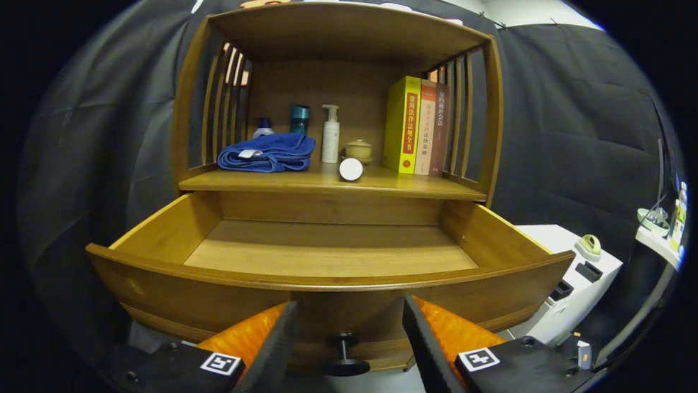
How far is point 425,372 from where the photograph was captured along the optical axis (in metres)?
0.07

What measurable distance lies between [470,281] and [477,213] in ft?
0.83

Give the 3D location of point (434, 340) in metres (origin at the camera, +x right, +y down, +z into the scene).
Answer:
(0.040, 0.076, 0.083)

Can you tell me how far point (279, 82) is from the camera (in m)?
0.58

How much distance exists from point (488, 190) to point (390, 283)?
323 mm

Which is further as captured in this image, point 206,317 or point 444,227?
point 444,227

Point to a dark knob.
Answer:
(345, 354)

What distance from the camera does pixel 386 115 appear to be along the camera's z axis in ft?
2.04

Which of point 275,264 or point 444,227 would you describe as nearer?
point 275,264

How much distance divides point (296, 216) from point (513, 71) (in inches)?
63.86

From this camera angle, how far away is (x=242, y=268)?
11.94 inches

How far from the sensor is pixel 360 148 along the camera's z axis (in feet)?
1.92

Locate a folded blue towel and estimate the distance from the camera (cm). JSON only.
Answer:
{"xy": [267, 153], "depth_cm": 41.7}

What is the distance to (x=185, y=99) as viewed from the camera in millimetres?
269

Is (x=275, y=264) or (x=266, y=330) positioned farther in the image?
(x=275, y=264)

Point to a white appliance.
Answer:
(575,278)

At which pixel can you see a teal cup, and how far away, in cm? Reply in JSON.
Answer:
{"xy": [298, 119], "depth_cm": 57.8}

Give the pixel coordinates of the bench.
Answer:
(387, 182)

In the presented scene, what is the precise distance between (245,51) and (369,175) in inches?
19.87

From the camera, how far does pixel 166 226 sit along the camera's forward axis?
0.24 meters

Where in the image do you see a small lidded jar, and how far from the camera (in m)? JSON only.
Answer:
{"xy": [359, 150], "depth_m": 0.588}

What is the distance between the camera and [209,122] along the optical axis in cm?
40.7

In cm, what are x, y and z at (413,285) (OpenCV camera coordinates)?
(4.2, 6.6, 13.9)
